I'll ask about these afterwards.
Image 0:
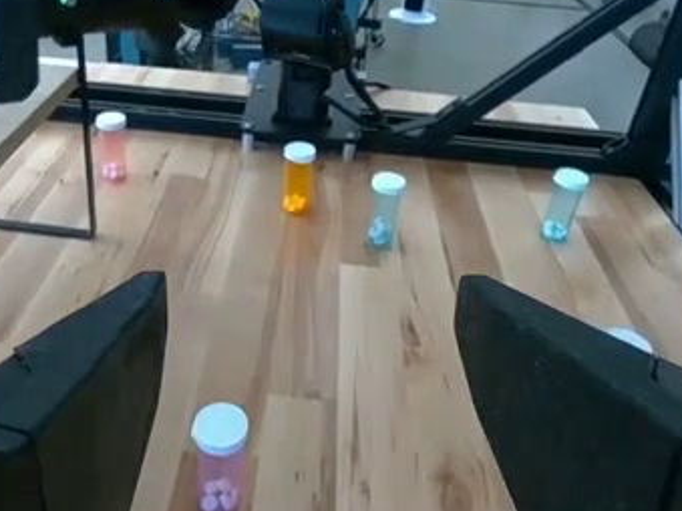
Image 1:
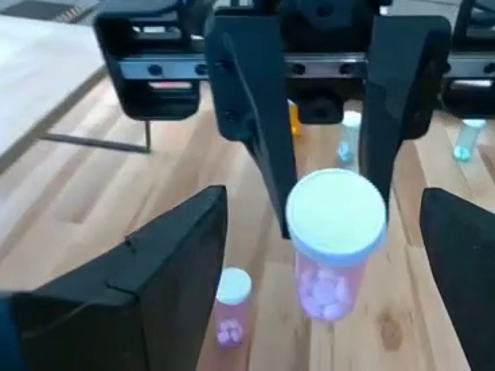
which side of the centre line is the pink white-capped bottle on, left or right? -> right
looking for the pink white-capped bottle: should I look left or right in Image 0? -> left
